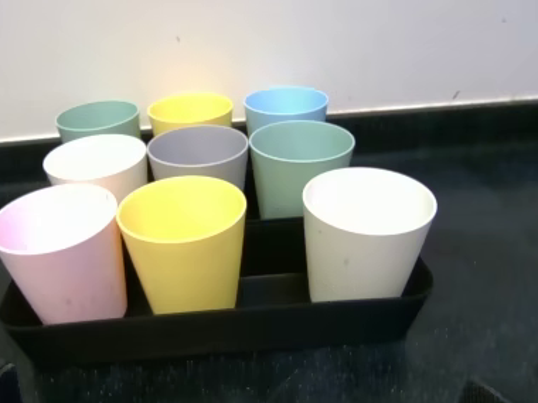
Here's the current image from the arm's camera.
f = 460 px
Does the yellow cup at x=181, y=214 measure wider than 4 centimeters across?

yes

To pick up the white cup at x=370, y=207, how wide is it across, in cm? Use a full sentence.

The white cup at x=370, y=207 is approximately 6.5 centimeters in width.

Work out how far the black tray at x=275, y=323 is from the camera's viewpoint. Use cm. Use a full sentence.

From the lens, the black tray at x=275, y=323 is about 27.1 centimeters away.

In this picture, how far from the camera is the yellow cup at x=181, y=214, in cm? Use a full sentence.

The z-distance from the camera to the yellow cup at x=181, y=214 is 30.3 centimeters.

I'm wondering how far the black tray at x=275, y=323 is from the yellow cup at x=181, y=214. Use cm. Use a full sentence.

distance from the yellow cup at x=181, y=214 to the black tray at x=275, y=323 is roughly 9.4 centimeters

